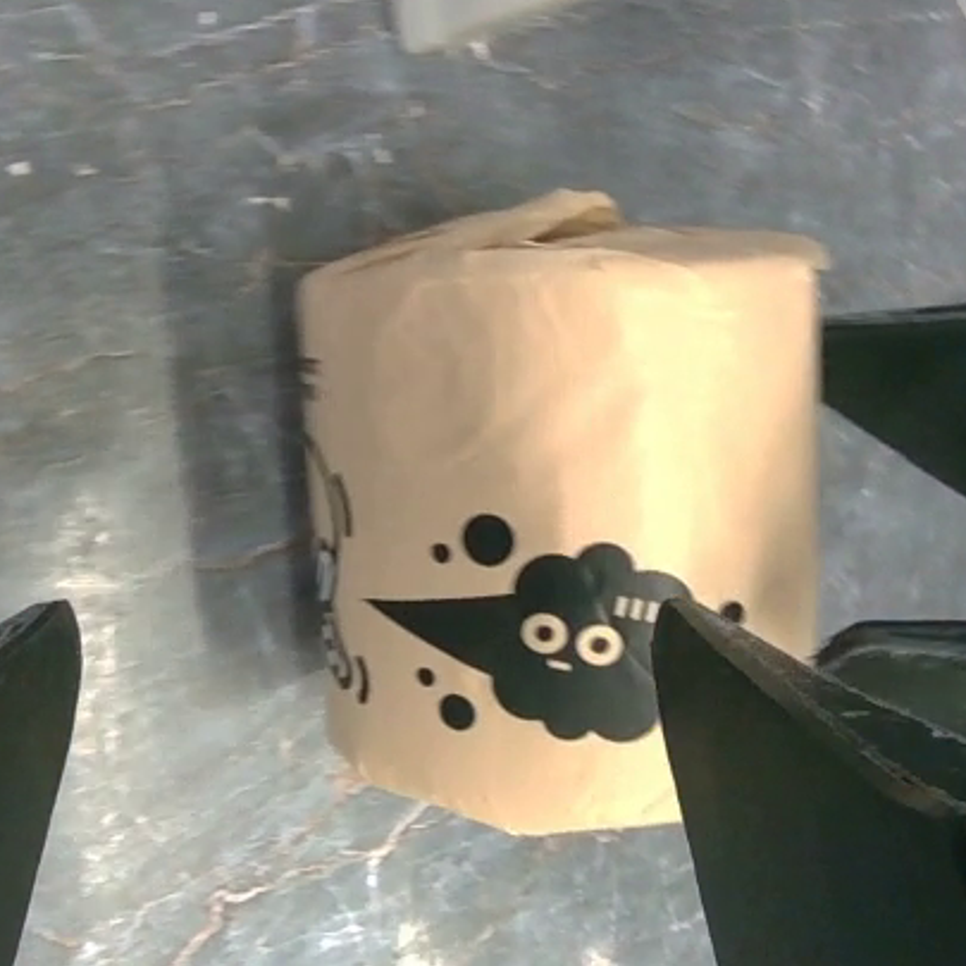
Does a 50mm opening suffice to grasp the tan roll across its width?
No
